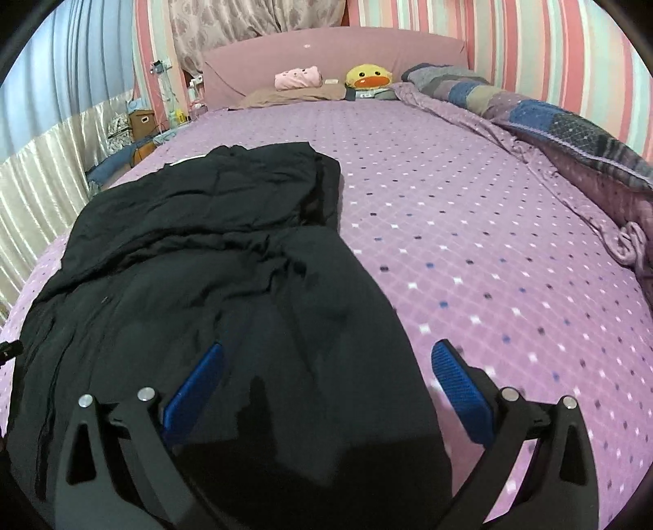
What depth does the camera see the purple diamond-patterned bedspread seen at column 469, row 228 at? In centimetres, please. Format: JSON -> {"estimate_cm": 29.9}
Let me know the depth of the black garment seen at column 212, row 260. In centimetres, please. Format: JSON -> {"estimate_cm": 21.0}
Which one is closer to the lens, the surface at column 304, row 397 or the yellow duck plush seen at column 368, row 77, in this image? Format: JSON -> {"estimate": "surface at column 304, row 397"}
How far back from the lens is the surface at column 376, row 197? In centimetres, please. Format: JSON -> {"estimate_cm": 36.4}
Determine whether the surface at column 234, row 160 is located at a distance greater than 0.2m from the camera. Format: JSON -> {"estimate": true}
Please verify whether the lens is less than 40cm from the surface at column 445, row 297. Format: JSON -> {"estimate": true}
